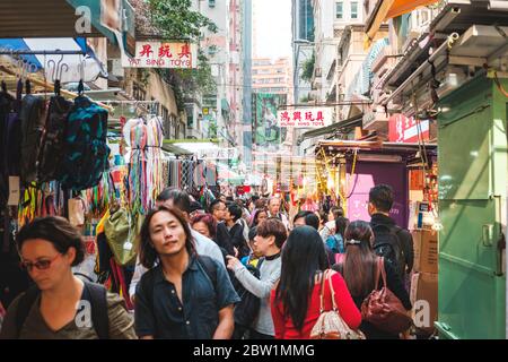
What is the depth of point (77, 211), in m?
4.785
